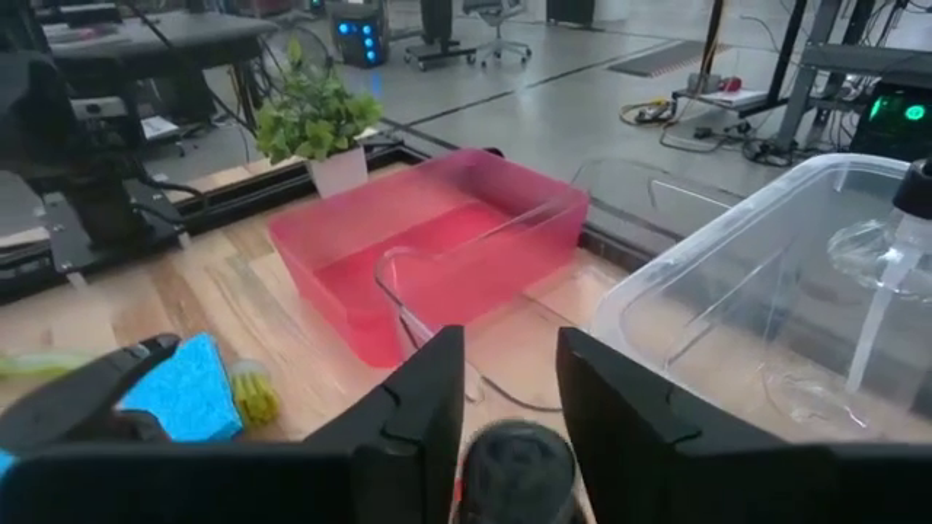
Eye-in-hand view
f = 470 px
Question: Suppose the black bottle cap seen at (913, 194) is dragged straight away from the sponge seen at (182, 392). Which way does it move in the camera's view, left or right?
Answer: Right

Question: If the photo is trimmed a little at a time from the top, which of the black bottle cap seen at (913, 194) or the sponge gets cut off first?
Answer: The black bottle cap

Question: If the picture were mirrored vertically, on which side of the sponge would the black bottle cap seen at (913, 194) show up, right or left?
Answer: Right

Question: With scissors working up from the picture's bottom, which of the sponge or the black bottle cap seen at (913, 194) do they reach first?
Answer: The sponge

